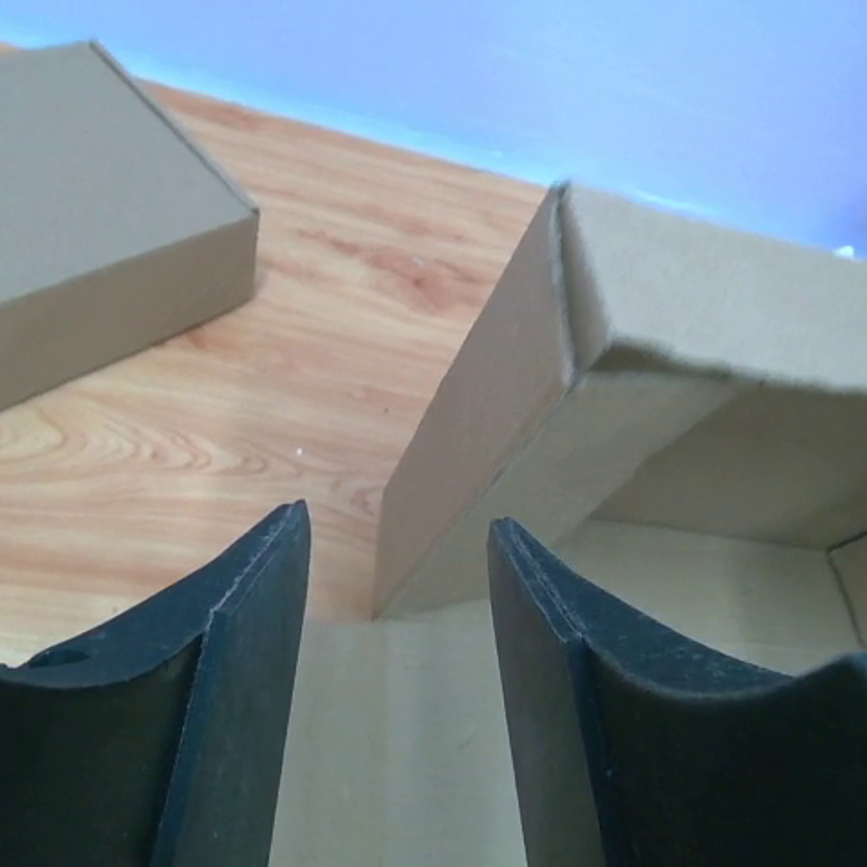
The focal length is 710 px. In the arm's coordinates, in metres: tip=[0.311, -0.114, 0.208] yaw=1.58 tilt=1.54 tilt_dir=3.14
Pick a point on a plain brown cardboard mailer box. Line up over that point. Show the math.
Plain brown cardboard mailer box: at (20, 224)
Going straight down, the gripper lands at: (275, 756)
Gap right in the picture: about -0.161 m
Gap up in the picture: about 0.211 m
Picture right, in the arm's axes = (cos(yaw), sin(yaw)) = (cos(1.58), sin(1.58)) = (-0.009, 1.000)
Picture up, in the arm's axes = (-sin(yaw), cos(yaw)) = (-1.000, -0.009)
Move = gap right * picture right + gap up * picture up = -0.161 * (-0.009, 1.000) + 0.211 * (-1.000, -0.009) = (-0.210, -0.163) m
Target = tip + move = (0.311, -0.114) + (-0.210, -0.163) = (0.101, -0.277) m
Length of the move = sqrt((-0.210)^2 + (-0.163)^2) = 0.266 m
Lined up already (within 0.02 m)? 0.266 >= 0.02, so no
